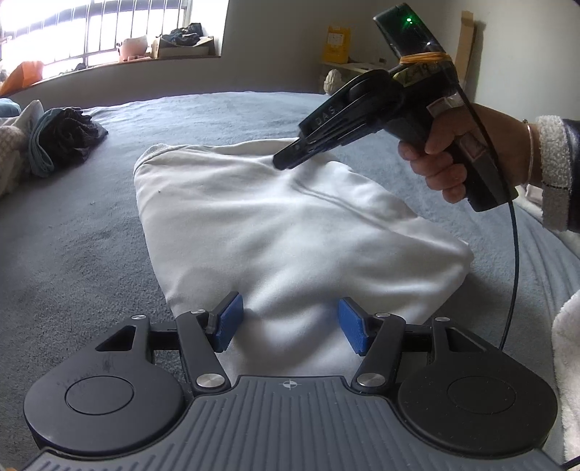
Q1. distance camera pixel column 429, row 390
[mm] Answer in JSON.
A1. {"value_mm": 54}

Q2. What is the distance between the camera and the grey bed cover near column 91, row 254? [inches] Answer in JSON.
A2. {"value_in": 8}

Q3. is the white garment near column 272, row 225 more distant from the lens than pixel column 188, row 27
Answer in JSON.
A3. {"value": false}

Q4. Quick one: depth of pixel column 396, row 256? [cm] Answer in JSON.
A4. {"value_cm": 19}

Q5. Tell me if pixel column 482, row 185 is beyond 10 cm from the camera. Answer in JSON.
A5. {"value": true}

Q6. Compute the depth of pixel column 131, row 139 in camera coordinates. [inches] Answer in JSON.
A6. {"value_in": 16}

